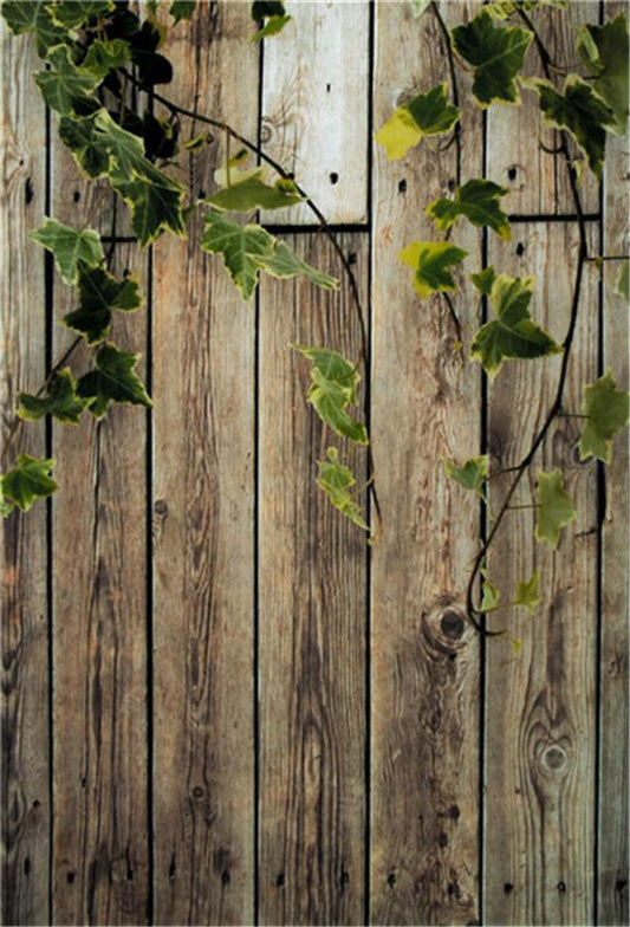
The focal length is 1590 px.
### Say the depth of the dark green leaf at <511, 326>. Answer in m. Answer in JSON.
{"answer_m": 1.26}

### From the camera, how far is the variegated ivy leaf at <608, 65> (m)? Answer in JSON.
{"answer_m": 1.25}

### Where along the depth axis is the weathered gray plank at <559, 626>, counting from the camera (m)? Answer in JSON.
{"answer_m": 1.35}

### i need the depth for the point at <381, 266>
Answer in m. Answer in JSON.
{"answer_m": 1.35}

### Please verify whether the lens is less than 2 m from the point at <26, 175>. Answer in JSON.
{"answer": true}

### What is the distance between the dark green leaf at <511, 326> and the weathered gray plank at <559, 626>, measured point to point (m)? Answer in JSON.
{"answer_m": 0.27}

